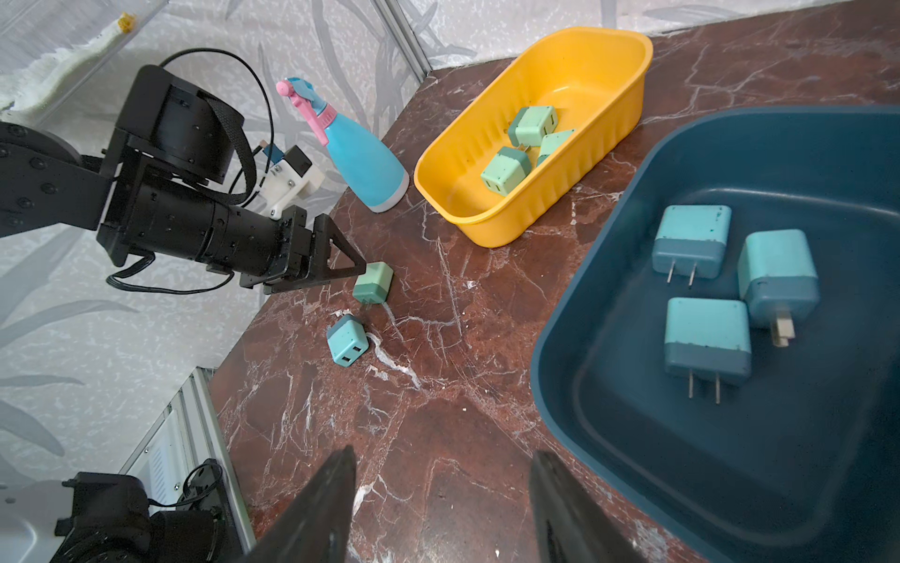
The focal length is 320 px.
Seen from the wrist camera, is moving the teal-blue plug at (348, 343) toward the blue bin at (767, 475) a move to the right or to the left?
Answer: right
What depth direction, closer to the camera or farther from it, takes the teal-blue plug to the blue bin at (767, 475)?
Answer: closer
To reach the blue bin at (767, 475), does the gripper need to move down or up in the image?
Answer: down
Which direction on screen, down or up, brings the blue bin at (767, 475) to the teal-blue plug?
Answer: up
